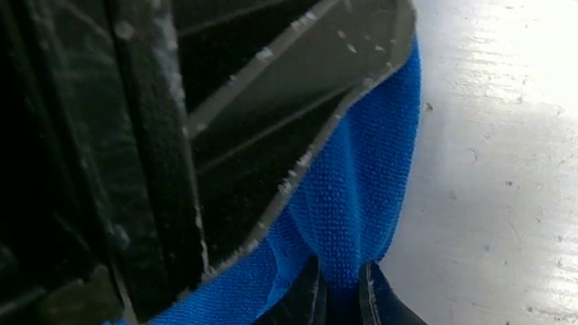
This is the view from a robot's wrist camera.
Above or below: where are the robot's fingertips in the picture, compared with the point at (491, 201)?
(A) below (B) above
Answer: (A)
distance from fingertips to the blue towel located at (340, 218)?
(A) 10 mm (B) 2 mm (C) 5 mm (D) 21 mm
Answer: (D)
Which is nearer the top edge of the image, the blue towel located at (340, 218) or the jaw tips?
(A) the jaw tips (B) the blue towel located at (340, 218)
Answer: (B)
